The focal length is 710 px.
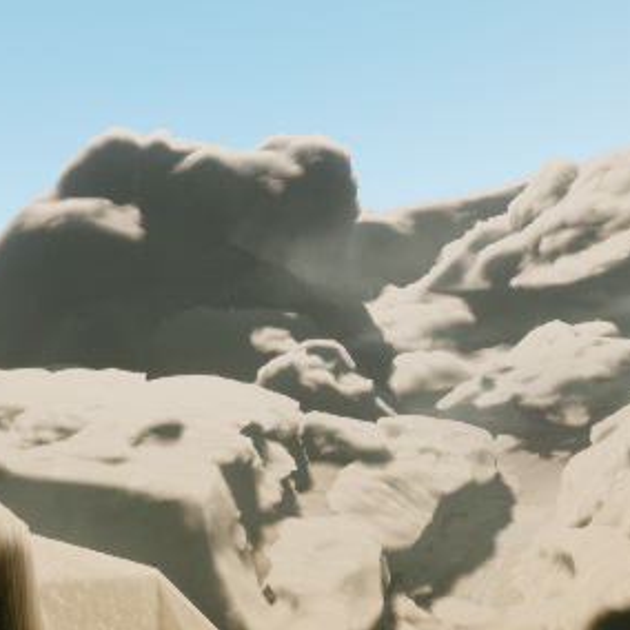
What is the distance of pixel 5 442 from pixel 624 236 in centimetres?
6500

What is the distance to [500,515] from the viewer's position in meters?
43.9

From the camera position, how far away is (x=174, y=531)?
88.2 ft

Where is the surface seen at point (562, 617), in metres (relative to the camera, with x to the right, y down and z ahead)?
(8.11, 10.26, 24.46)

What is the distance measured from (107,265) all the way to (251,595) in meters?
47.1

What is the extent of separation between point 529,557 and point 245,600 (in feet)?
54.2

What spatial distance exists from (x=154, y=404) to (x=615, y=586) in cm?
2170

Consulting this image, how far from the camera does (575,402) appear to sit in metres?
56.2

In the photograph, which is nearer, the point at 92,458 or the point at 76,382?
the point at 92,458

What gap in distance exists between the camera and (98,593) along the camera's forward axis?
148cm

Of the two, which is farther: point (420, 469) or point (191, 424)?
point (420, 469)

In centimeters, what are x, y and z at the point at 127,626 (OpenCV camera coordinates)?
(-42, 71, 148)

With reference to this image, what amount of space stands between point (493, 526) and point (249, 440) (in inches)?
647

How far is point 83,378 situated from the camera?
156ft

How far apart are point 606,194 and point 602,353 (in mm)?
32099

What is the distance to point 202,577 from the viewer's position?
85.3 ft

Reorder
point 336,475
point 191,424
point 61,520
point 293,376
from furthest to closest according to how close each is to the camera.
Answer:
point 293,376 → point 336,475 → point 191,424 → point 61,520

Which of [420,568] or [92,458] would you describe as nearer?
[92,458]

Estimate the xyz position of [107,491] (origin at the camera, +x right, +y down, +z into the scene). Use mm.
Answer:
(-8659, 7356, 27914)

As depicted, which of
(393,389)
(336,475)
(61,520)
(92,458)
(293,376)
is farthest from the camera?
(393,389)

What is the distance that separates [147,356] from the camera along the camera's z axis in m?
60.9

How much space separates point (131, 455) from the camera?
101 feet

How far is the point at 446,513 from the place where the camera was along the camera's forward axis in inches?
1622
